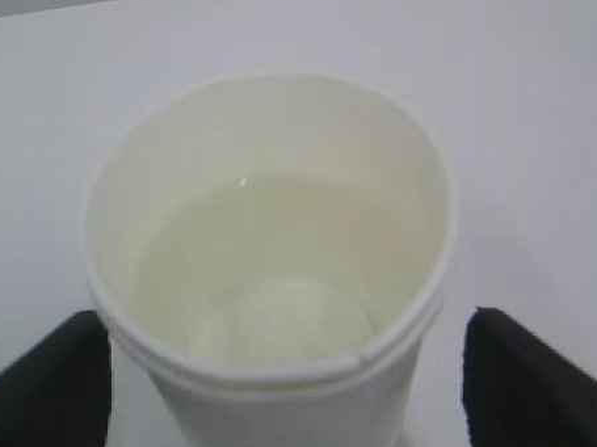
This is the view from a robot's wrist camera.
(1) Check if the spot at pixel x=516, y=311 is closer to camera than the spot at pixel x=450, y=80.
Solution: yes
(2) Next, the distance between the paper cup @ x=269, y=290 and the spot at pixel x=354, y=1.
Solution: 19.9 centimetres
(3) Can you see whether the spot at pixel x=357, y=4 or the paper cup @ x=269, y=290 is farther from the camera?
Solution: the spot at pixel x=357, y=4
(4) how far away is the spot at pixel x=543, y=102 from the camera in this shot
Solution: 27.3 centimetres
